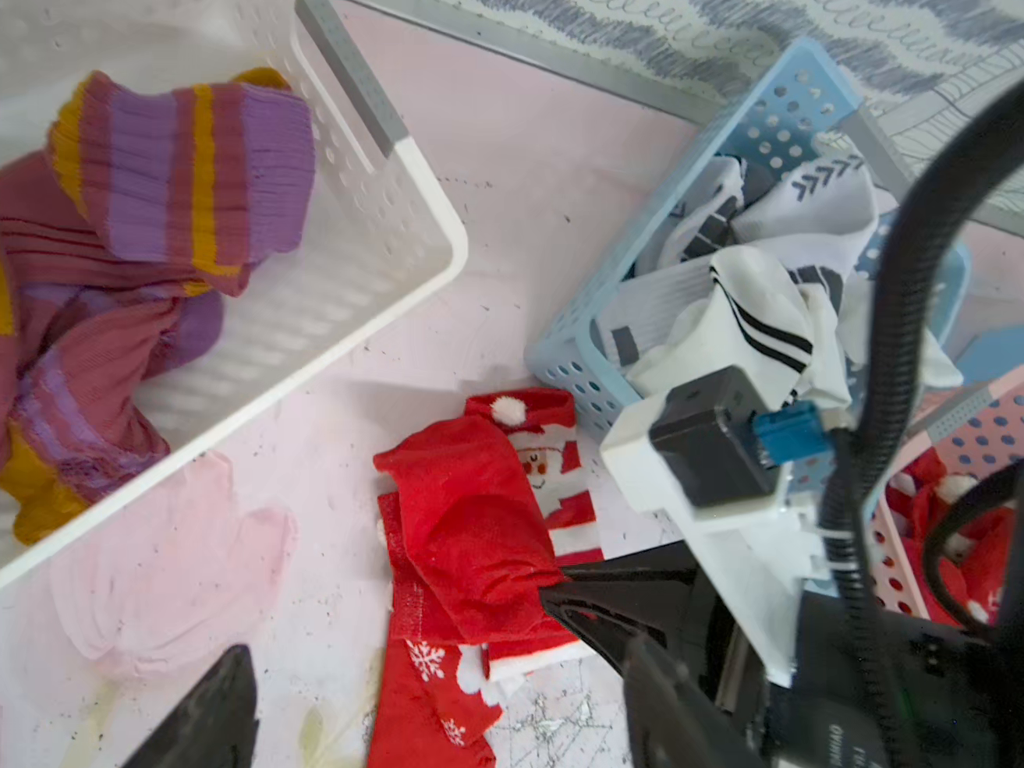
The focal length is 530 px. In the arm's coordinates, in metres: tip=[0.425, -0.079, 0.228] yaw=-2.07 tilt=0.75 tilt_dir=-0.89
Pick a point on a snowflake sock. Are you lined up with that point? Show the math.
Snowflake sock: pixel (434, 728)
Where the gripper would land, going straight down: (315, 554)
Error right in the picture ~ 0.067 m
Error up in the picture ~ -0.088 m
Picture right, in the arm's axes = (cos(yaw), sin(yaw)) = (cos(-2.07), sin(-2.07)) = (-0.479, -0.878)
Picture up, in the arm's axes = (-sin(yaw), cos(yaw)) = (0.878, -0.479)
Move = error right * picture right + error up * picture up = 0.067 * (-0.479, -0.878) + (-0.088) * (0.878, -0.479) = (-0.109, -0.017) m
New position = tip + move = (0.425, -0.079) + (-0.109, -0.017) = (0.316, -0.096) m
Distance to move = sqrt((-0.109)**2 + (-0.017)**2) = 0.110 m
Lined up (within 0.02 m)? 0.110 >= 0.02, so no
